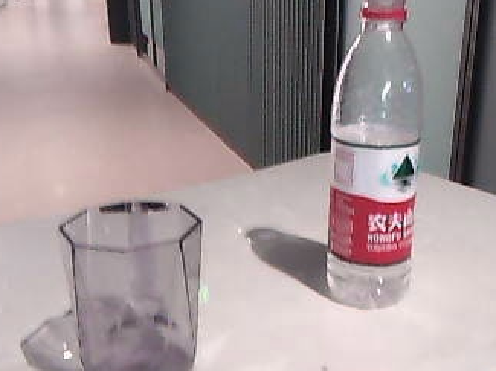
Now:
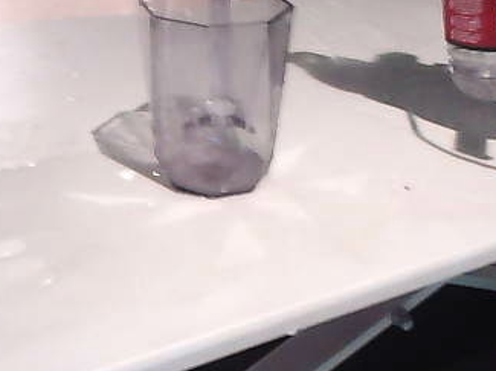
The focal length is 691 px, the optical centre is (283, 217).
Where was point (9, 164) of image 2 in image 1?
out of view
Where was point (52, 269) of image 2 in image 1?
out of view
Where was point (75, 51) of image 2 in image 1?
[4, 259]
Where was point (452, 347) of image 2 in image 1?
out of view
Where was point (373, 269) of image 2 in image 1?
out of view
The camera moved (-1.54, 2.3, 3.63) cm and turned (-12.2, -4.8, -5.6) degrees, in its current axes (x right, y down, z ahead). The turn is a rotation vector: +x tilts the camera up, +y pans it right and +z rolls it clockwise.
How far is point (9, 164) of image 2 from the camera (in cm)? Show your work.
Match in image 1: out of view, so can't triangulate
Depth: about 42.0 cm
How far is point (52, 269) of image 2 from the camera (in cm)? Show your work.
Match in image 1: out of view, so can't triangulate
Depth: about 33.8 cm
